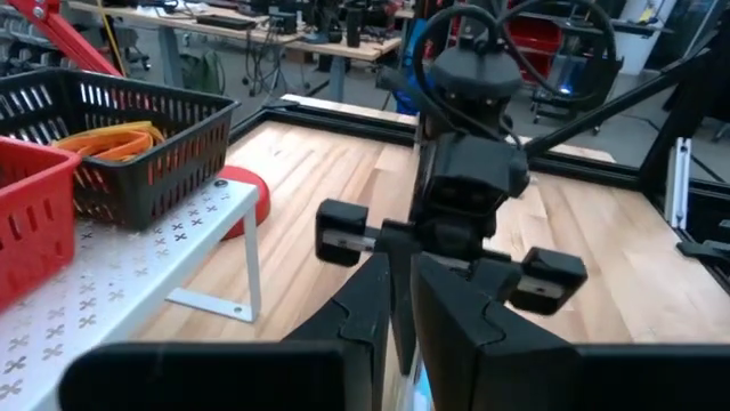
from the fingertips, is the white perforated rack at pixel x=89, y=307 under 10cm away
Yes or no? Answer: no
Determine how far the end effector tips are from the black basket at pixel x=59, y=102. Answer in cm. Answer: 31cm
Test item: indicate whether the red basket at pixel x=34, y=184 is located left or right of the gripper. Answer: left
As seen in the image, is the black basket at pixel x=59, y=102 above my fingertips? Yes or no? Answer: yes
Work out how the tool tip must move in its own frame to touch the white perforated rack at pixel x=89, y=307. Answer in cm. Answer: left 14cm, then down 4cm, then forward 4cm
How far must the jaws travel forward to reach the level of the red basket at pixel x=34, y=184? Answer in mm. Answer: 46mm
